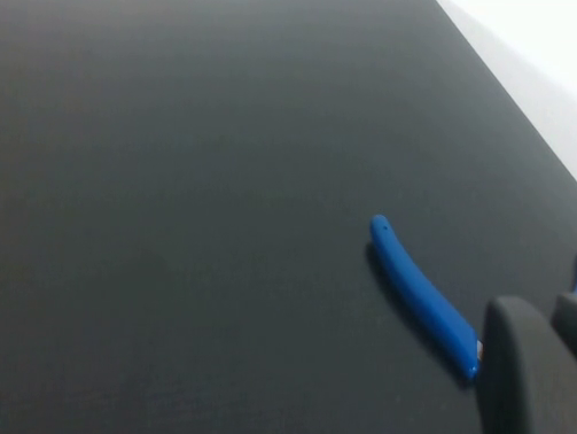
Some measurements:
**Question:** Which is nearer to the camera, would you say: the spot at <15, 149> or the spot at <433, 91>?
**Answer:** spot at <15, 149>

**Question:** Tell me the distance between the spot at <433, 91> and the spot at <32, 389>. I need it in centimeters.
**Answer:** 27.5

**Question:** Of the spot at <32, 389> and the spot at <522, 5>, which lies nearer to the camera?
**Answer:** spot at <32, 389>

